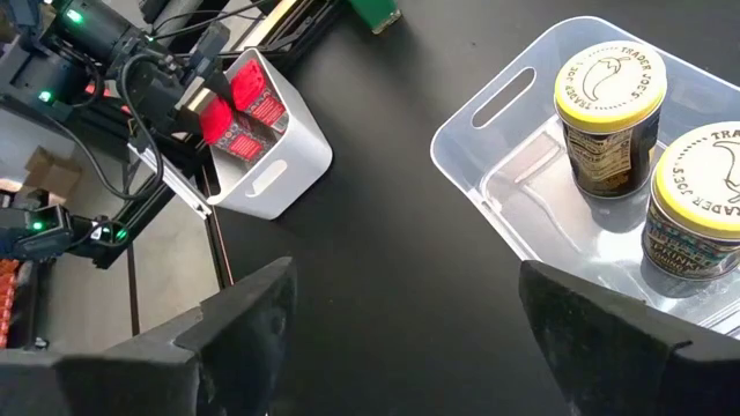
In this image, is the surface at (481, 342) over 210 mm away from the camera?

Yes

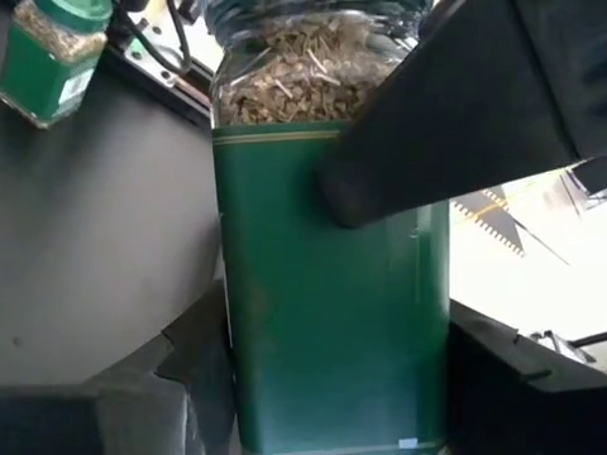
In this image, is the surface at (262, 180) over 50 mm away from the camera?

Yes

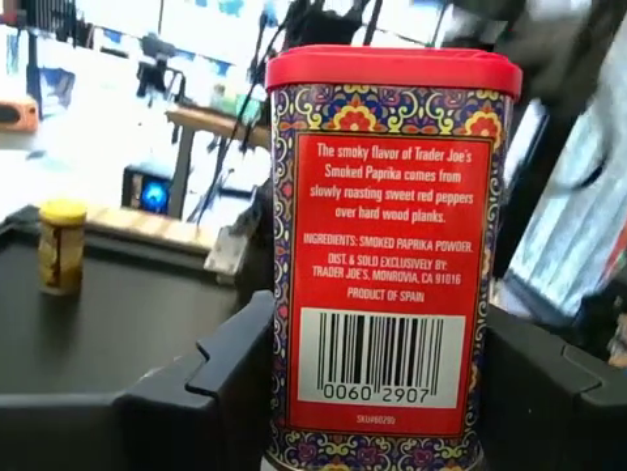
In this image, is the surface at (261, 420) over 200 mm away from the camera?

No

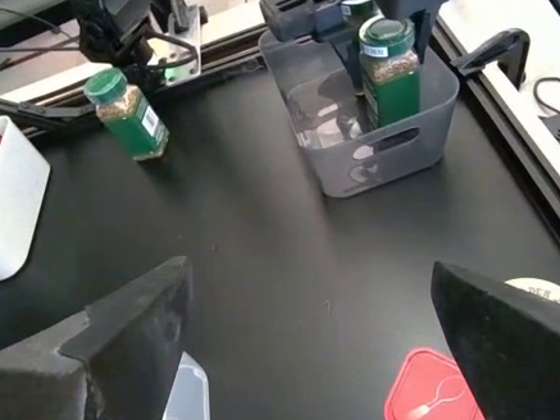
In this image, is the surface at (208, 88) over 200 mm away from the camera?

Yes

